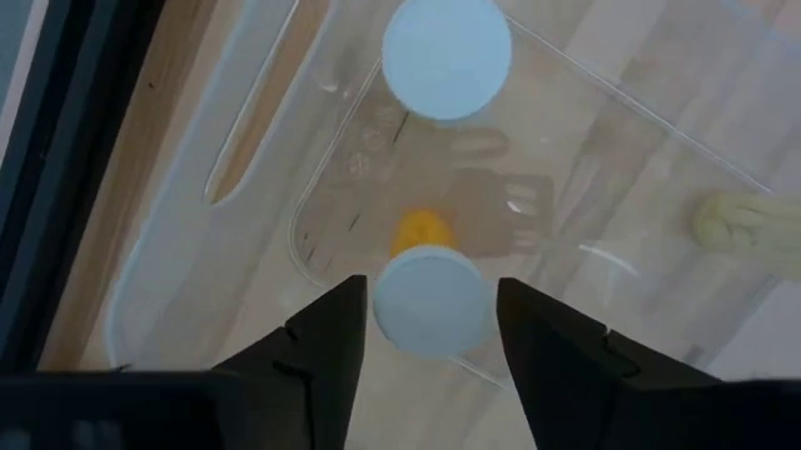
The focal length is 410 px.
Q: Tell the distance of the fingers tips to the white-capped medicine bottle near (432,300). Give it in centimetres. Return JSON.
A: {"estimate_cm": 2.2}
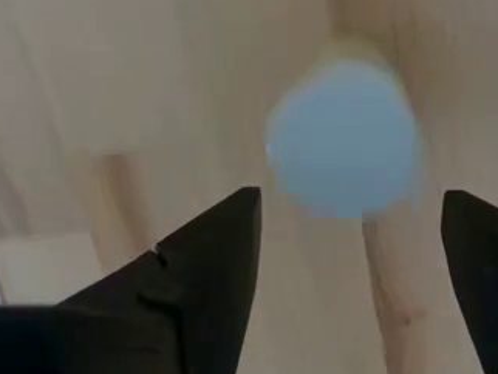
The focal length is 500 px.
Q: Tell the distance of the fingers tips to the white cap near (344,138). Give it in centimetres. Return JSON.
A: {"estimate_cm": 2.3}
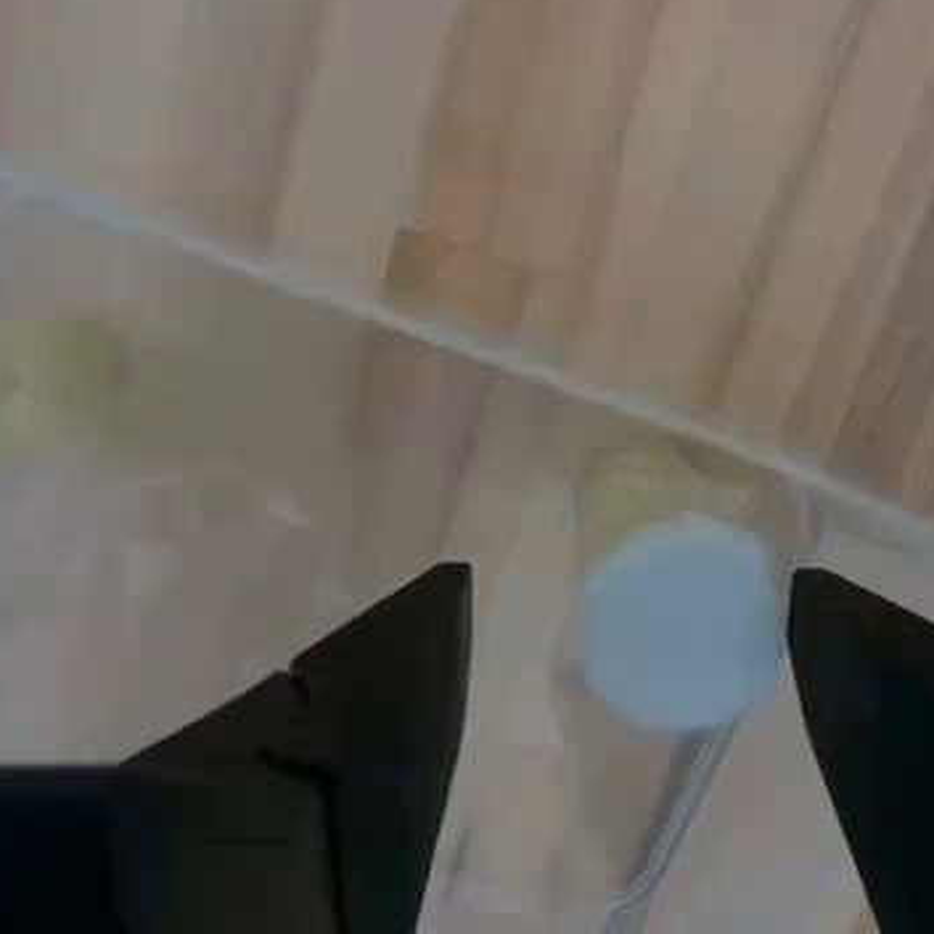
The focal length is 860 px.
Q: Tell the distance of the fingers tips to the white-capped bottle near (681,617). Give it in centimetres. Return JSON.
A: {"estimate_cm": 0.6}
